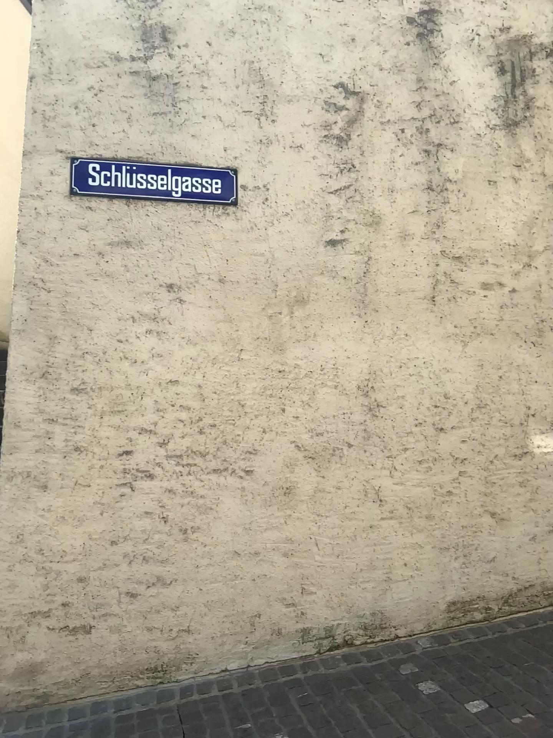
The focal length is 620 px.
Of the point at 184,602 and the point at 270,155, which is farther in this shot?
the point at 270,155

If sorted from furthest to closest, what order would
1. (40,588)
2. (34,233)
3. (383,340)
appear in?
(383,340)
(34,233)
(40,588)

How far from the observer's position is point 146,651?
9.98 ft

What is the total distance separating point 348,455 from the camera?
11.1 feet

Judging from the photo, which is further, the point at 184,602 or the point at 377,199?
the point at 377,199

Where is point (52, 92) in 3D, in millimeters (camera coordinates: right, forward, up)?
(-1231, 3354, 1495)

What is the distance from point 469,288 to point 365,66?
1494 millimetres

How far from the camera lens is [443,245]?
368 centimetres

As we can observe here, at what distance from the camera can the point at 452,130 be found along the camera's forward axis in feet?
12.5

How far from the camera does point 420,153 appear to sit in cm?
373

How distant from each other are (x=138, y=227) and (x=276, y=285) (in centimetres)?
81

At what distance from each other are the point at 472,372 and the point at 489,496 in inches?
28.3

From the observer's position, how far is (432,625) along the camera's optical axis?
3.37 metres

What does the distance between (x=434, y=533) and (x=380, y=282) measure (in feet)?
4.76

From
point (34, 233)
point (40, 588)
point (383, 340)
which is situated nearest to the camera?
point (40, 588)

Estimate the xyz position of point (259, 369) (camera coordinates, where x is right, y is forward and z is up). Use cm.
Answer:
(-10, 337, -1)

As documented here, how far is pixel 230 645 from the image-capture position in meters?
3.13

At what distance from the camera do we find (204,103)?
139 inches

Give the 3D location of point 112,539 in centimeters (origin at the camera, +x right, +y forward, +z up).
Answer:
(-83, 309, -86)

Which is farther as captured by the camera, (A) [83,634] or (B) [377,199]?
(B) [377,199]

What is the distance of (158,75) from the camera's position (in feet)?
11.5

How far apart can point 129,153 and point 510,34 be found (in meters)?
2.58

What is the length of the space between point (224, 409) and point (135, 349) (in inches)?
22.4
